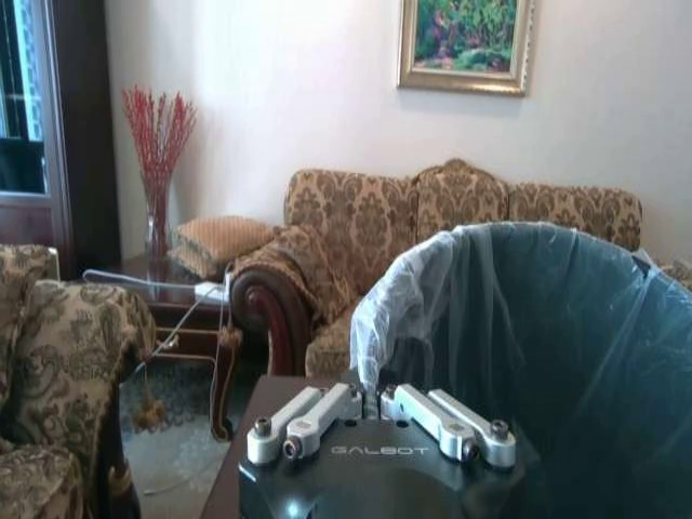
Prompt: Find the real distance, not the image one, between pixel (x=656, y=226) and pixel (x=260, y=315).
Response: About 8.7 ft.

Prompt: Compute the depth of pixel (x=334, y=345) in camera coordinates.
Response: It's about 4.8 ft away.

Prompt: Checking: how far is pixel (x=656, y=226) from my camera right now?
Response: Its depth is about 7.9 ft.

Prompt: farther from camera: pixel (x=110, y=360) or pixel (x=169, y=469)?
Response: Pixel (x=169, y=469), it's more distant.

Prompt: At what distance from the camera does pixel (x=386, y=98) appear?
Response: Close to 7.5 ft.

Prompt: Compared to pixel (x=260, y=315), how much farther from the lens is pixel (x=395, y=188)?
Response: That's about 2.0 ft.

